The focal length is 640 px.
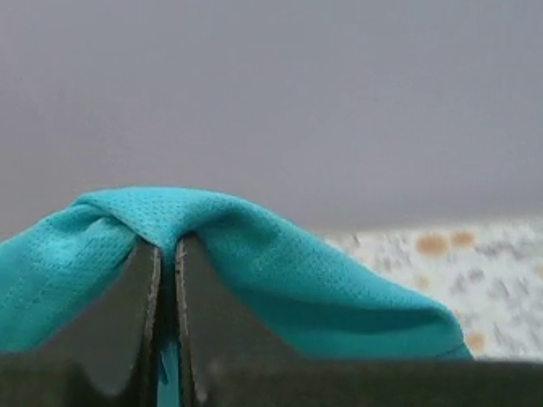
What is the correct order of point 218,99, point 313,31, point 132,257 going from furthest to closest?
1. point 218,99
2. point 313,31
3. point 132,257

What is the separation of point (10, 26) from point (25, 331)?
31.68 inches

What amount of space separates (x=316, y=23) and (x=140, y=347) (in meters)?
0.736

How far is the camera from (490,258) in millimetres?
865

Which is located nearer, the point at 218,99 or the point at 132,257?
the point at 132,257

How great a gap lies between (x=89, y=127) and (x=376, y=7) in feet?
1.470

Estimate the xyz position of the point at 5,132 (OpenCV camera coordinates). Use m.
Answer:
(-0.423, -0.113, 0.962)

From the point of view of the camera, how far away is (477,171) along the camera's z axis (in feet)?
2.933

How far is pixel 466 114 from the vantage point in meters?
0.836

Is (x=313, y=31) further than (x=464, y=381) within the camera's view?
Yes

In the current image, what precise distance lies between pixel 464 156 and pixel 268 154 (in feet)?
0.853

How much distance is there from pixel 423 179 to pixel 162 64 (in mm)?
391

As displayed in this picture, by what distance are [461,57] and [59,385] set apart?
2.646ft

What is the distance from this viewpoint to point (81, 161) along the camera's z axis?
3.214 ft

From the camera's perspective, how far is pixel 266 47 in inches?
31.73

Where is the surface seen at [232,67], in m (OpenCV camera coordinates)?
(-0.052, -0.179, 0.830)

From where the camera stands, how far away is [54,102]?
0.909 metres

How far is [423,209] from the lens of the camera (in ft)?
3.113

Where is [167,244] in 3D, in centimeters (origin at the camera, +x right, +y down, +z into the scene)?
(-2.1, 0.8, 12.9)

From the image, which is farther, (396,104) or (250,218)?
(396,104)

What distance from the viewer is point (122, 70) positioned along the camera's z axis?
0.856 metres

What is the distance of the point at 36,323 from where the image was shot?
13.7 cm

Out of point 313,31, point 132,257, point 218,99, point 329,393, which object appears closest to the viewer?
point 329,393
